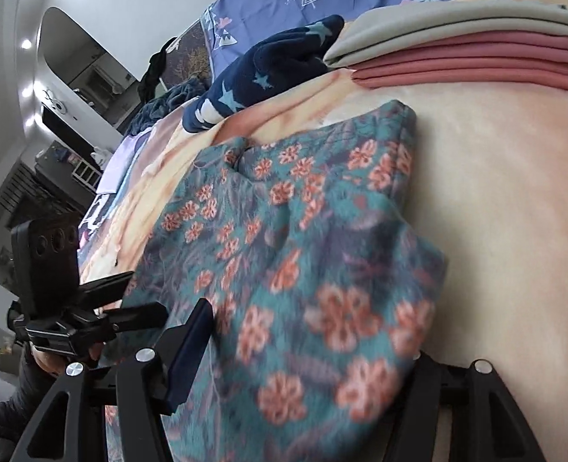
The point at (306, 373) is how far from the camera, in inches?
Roughly 2.9 inches from the viewpoint.
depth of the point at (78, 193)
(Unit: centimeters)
That's 329.2 centimeters.
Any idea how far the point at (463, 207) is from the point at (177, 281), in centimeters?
18.3 centimeters or so.
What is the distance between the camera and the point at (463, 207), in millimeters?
Approximately 94 millimeters.
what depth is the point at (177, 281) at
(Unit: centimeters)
About 17.9 centimeters from the camera.
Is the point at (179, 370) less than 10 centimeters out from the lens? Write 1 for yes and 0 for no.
1
